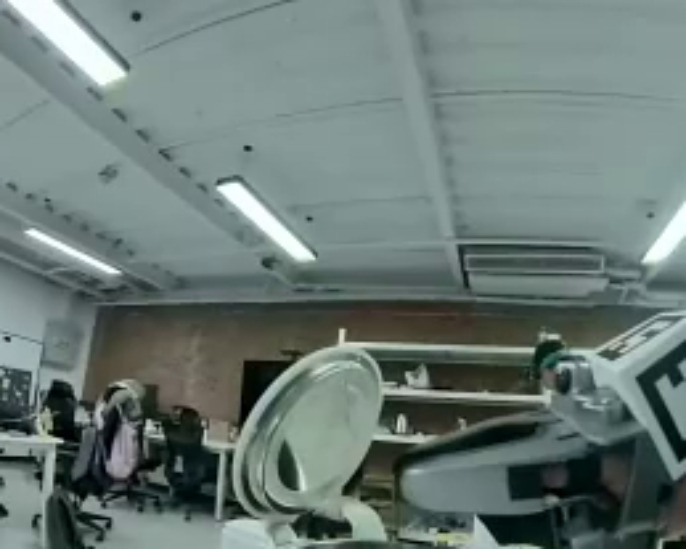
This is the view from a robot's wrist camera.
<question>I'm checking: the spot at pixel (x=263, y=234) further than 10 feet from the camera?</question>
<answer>yep</answer>
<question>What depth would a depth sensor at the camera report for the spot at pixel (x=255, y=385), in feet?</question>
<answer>14.0</answer>
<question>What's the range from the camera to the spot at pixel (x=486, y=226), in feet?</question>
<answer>11.2</answer>
